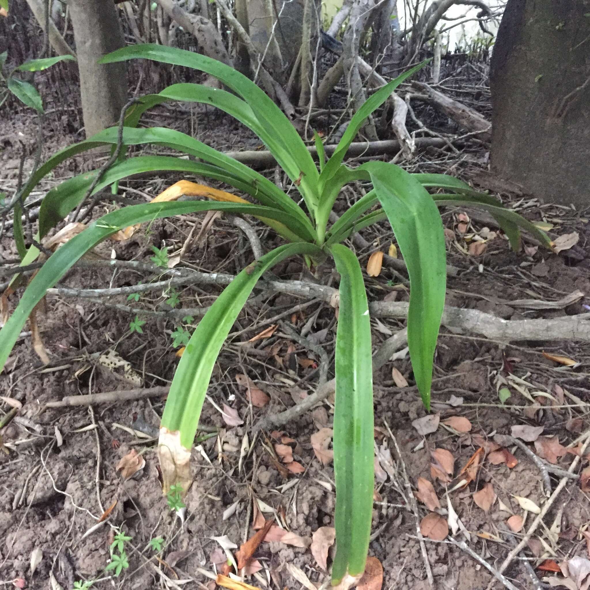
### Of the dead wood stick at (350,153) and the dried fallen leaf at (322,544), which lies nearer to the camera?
The dried fallen leaf is nearer the lens.

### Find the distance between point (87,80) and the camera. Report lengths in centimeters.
Approximately 151.5 centimeters.

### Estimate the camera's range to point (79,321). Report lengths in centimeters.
118.1 centimeters from the camera.

